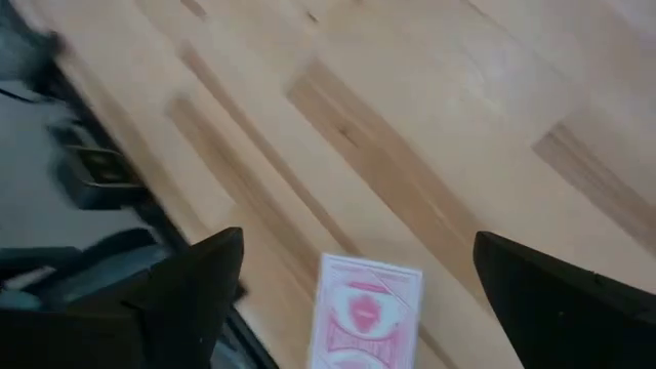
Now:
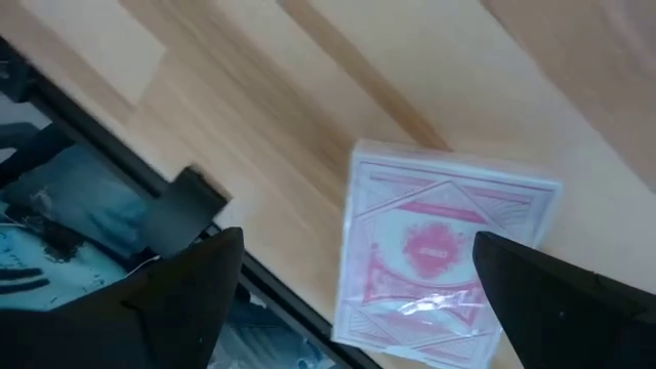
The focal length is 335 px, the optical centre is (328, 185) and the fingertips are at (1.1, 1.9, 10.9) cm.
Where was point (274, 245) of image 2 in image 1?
[269, 323]
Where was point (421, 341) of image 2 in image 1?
out of view
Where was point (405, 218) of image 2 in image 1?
[348, 291]
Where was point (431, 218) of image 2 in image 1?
[361, 292]
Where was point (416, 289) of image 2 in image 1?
[357, 341]
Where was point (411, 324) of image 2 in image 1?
out of view
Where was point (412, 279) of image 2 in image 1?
[354, 333]
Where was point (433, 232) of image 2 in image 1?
[364, 300]
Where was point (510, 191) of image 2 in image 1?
[399, 275]
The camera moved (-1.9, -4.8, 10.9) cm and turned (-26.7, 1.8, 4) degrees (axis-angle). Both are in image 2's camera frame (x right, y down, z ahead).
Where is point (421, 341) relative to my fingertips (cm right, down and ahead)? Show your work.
Match in image 1: out of view, so can't triangulate
Depth by eye ≈ 13.9 cm
Right of the camera = (x - centre x) × depth / focal length = (421 - 328) × 13.9 / 335 = 3.9 cm
Down from the camera = (y - centre y) × depth / focal length = (341 - 185) × 13.9 / 335 = 6.5 cm
From the fingertips = (right, down, depth) - fingertips = (3.9, 6.5, 13.9) - (1.1, 1.9, 10.9) = (2.8, 4.6, 3.0) cm
Between the fingers? no
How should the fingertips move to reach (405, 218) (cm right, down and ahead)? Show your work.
Match in image 1: (348, 291)
Lens distortion: small
Corrected for the turn = (348, 291) rotated by (26.7, -1.8, -4) degrees = (338, 130)
Disparity in y = 130 - 218 = -88 px
Pixels from centre = 130 - 185 = -55 px
Depth = (focal length × move down - pixels from centre × move ahead) / disparity = (335 × (-4.8) - (-55) × 10.9) / (-88) = (-1608 - (-599.5)) / (-88) = -1008.5 / (-88) = 11.5 cm
Right of the camera = (x - centre x) × depth / focal length = (405 - 328) × 11.5 / 335 = 2.6 cm
Down from the camera = (y - centre y) × depth / focal length = (218 - 185) × 11.5 / 335 = 1.1 cm
From the fingertips = (right, down, depth) - fingertips = (2.6, 1.1, 11.5) - (1.1, 1.9, 10.9) = (1.5, -0.8, 0.6) cm
Between the fingers? maybe
